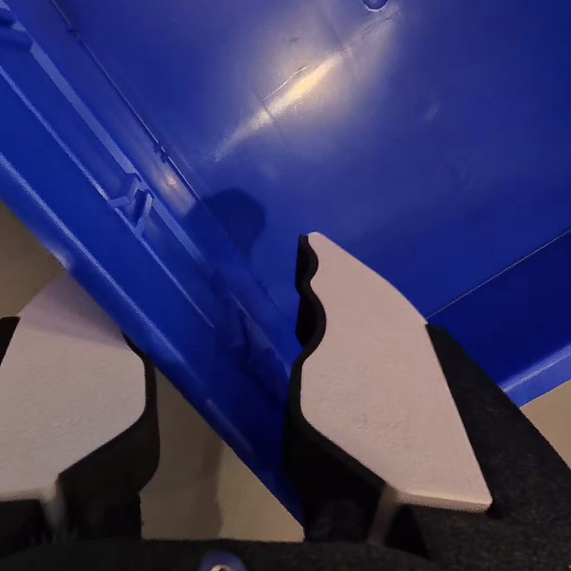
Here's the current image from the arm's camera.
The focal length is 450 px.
- line length the point at <374, 290> to the point at <265, 231> (inches): 3.4
- measured distance the point at <552, 53> to the point at <262, 70> (inches): 4.4
- camera-to-point at <374, 290> distance (inches): 4.2
- the point at <262, 70> depth (from camera) (inches): 6.3
